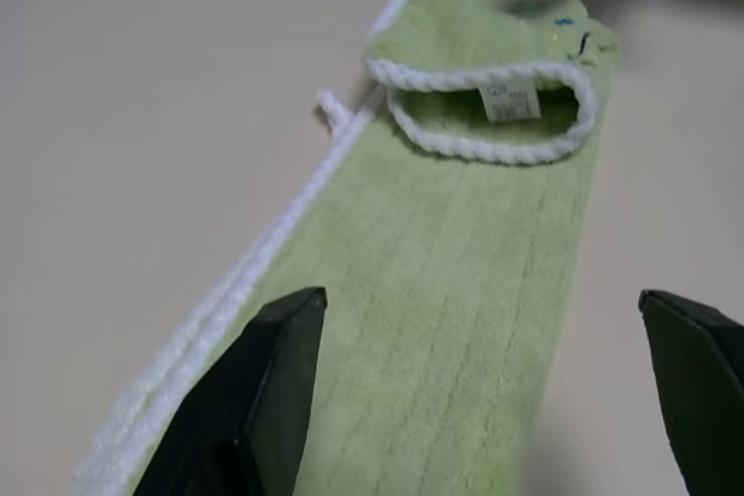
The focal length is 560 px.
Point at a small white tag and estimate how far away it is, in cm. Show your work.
Pixel: (510, 100)
Edges: (482, 102), (538, 98)
Span in pixels = √((538 − 482)² + (102 − 98)²) = 56 px
True span ≈ 2.7 cm
Distance from the camera = focal length × true span / span in pixels = 560 × 2.7 / 56 = 27.0 cm
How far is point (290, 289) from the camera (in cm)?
22.9
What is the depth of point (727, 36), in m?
0.373
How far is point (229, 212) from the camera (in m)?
0.266
